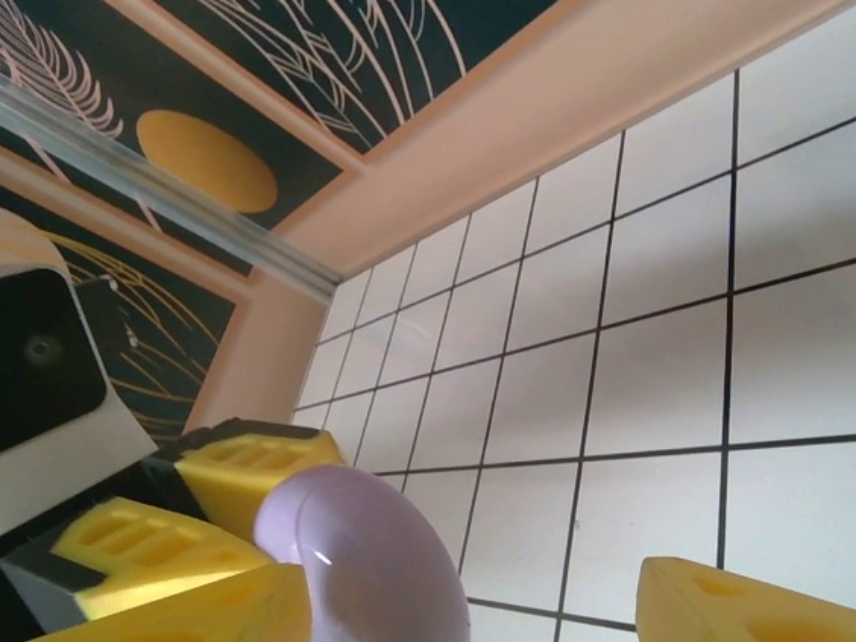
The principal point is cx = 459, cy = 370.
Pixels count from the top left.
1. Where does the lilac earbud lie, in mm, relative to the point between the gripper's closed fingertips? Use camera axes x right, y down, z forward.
(-14, 7, 9)
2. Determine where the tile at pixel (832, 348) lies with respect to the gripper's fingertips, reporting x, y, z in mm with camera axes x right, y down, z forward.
(191, -46, 215)
